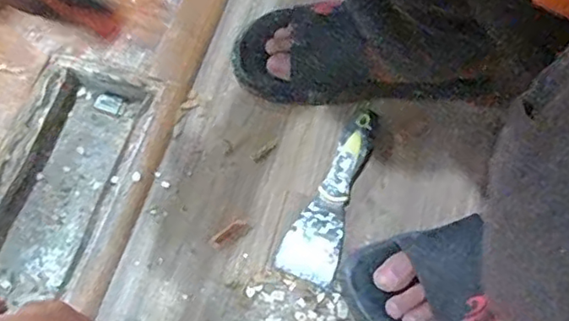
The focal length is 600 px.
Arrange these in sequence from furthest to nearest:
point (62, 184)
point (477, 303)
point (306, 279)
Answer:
point (62, 184), point (306, 279), point (477, 303)

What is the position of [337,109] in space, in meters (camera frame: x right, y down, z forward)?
(0.057, -0.056, 0.654)

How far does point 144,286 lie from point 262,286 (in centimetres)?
11.4

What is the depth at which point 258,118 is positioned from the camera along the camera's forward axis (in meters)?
0.658

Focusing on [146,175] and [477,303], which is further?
[146,175]

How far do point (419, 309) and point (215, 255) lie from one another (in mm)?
203

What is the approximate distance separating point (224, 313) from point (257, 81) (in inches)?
9.75

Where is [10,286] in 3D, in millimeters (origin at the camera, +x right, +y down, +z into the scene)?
(-283, 130, 621)

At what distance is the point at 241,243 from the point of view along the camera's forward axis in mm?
604

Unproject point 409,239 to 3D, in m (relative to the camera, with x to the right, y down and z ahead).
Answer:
(0.120, 0.076, 0.578)

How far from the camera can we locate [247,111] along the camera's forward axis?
26.01 inches

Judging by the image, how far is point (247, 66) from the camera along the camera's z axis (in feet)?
2.155

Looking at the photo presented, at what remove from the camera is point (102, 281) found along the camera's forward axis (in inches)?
22.55

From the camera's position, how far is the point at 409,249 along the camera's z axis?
0.570m

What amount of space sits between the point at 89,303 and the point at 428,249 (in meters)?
0.320

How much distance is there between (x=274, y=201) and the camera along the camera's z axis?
2.040ft

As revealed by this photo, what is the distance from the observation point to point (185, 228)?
609 millimetres

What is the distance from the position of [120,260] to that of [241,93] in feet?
0.723

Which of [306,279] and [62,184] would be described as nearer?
[306,279]

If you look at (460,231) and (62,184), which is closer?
(460,231)

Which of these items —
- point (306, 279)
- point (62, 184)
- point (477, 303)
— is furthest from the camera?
point (62, 184)

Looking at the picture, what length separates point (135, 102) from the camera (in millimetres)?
700

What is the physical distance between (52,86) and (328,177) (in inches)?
12.82
